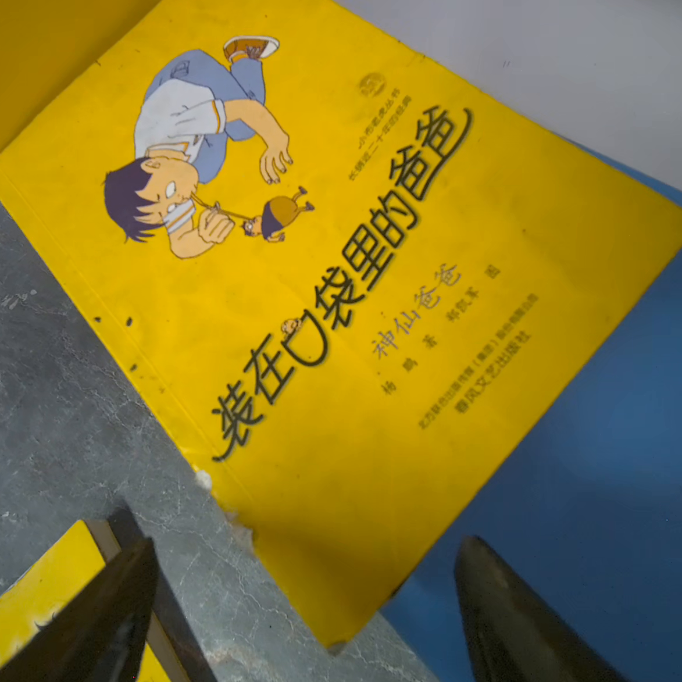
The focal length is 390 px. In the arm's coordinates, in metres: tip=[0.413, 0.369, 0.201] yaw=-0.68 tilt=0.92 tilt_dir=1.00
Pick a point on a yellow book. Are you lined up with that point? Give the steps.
Yellow book: pixel (350, 265)
Spot straight below the gripper: (303, 557)
Error right in the image ≈ 0.017 m
Error up in the image ≈ 0.076 m
Image right, in the arm's axes = (cos(yaw), sin(yaw)) = (cos(-0.68), sin(-0.68)) = (0.778, -0.629)
Image up, in the arm's axes = (-sin(yaw), cos(yaw)) = (0.629, 0.778)
Move = error right × image right + error up × image up = 0.017 × (0.778, -0.629) + 0.076 × (0.629, 0.778) = (0.061, 0.048) m
Target = tip + move = (0.413, 0.369) + (0.061, 0.048) = (0.474, 0.417) m
Distance to move = √(0.061² + 0.048²) = 0.078 m
Lined up (within 0.02 m)? 0.078 ≥ 0.02, so no
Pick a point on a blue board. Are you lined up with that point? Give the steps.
Blue board: pixel (668, 507)
Spot straight below the gripper: (303, 557)
Error right in the image ≈ 0.113 m
Error up in the image ≈ 0.012 m
Image right, in the arm's axes = (cos(yaw), sin(yaw)) = (cos(-0.68), sin(-0.68)) = (0.778, -0.629)
Image up, in the arm's axes = (-sin(yaw), cos(yaw)) = (0.629, 0.778)
Move = error right × image right + error up × image up = 0.113 × (0.778, -0.629) + 0.012 × (0.629, 0.778) = (0.095, -0.062) m
Target = tip + move = (0.413, 0.369) + (0.095, -0.062) = (0.508, 0.307) m
Distance to move = √(0.095² + (-0.062)²) = 0.113 m
Lined up (within 0.02 m)? 0.113 ≥ 0.02, so no
